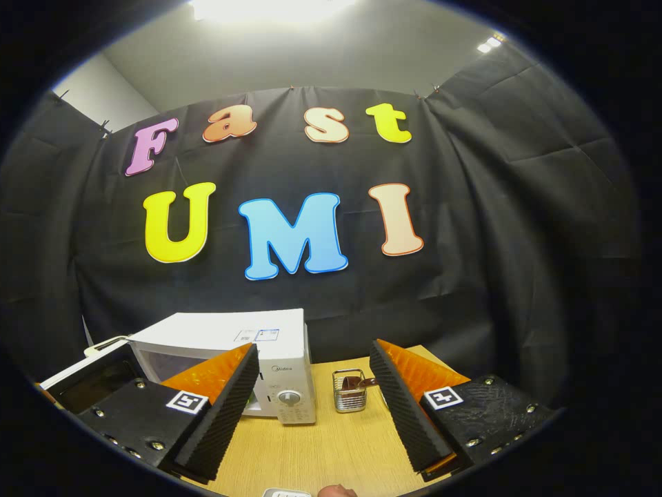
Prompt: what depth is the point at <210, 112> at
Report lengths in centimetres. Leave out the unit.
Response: 71.3

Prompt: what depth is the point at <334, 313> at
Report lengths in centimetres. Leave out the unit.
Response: 72.0

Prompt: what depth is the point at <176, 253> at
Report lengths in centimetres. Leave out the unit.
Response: 63.7

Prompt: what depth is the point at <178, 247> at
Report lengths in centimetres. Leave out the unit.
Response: 64.1

